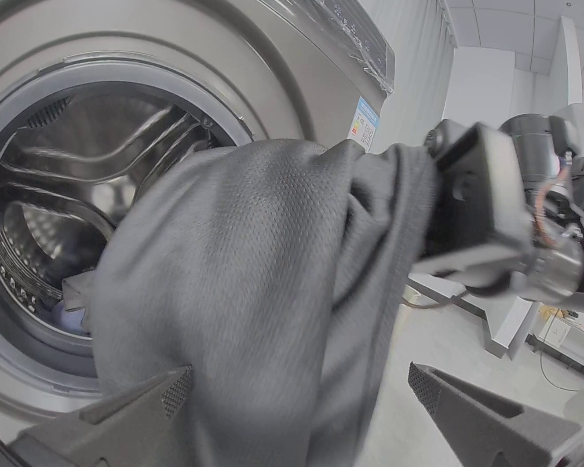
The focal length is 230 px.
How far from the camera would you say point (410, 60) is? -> 1.326 meters
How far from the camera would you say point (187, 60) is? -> 0.148 meters
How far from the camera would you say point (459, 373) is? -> 0.870 meters
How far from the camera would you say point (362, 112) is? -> 0.294 meters
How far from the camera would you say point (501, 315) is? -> 1.224 meters
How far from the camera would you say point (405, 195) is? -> 0.084 meters
